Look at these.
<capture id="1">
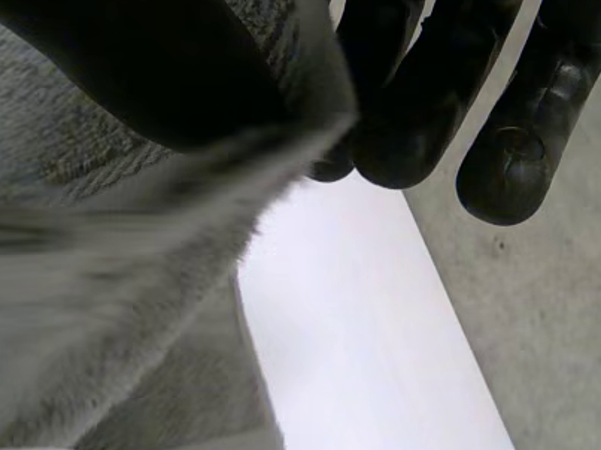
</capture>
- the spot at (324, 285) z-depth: 48.8cm
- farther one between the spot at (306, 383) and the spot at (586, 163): the spot at (586, 163)
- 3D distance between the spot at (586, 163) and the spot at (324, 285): 29.8cm
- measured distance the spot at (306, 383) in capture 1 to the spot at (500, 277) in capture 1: 29.2cm
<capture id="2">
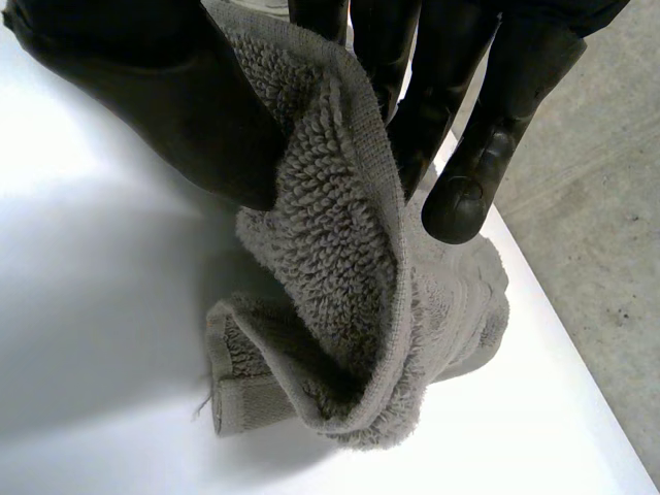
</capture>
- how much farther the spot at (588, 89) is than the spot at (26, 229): 44.7cm
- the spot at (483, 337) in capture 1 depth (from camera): 62.9cm
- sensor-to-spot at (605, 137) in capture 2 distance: 58.4cm
